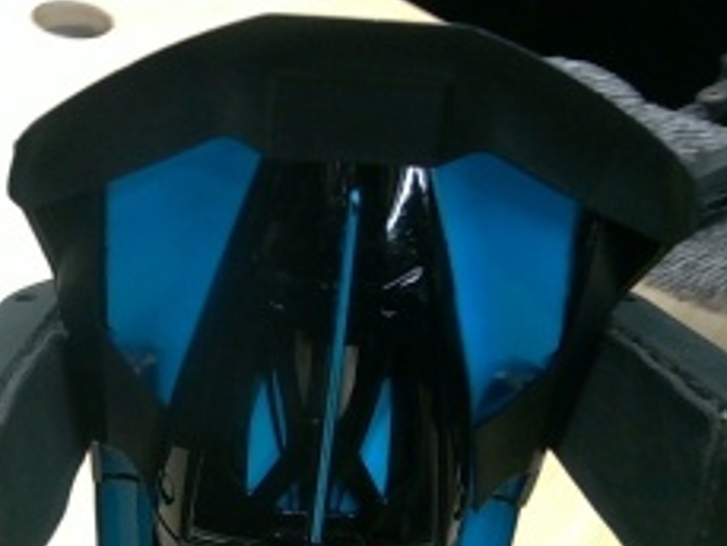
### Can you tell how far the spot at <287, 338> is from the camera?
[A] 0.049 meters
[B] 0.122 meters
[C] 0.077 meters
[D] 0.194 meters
[C]

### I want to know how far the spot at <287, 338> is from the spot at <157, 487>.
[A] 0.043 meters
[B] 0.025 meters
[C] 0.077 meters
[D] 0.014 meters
[B]

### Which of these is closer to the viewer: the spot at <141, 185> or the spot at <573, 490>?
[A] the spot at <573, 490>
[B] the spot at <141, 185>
[B]

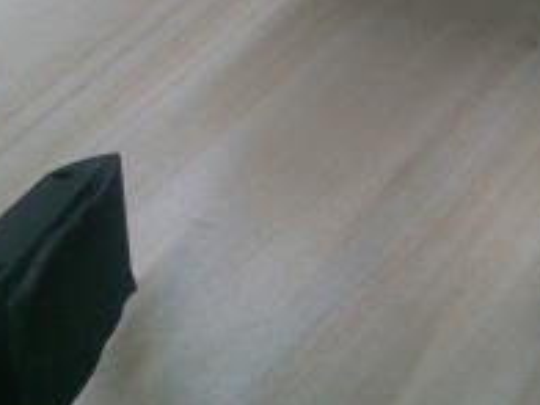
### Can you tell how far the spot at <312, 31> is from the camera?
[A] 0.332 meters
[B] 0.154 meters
[B]

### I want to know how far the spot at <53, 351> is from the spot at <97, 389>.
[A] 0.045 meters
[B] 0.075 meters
[A]

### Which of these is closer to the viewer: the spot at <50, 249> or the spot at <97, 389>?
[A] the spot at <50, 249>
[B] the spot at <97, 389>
[A]

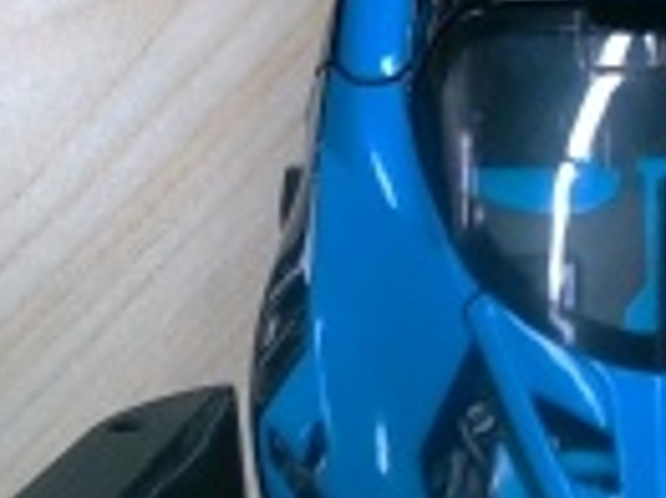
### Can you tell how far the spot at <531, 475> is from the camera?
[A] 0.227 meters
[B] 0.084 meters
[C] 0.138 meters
[B]

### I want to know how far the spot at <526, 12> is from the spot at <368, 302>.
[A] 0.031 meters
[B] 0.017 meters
[A]

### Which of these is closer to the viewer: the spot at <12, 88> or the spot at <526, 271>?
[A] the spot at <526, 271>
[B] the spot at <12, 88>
[A]

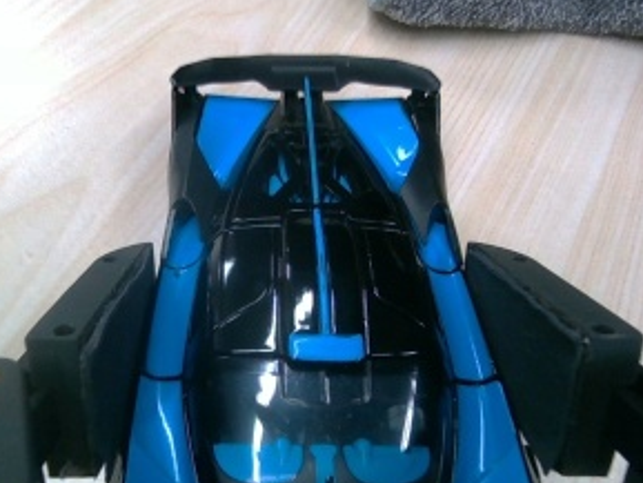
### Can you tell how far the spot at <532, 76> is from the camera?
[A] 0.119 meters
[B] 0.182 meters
[B]

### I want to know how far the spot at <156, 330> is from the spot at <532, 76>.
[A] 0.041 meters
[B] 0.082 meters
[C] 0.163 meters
[C]

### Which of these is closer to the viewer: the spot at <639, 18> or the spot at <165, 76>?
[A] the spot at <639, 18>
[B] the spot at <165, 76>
[B]

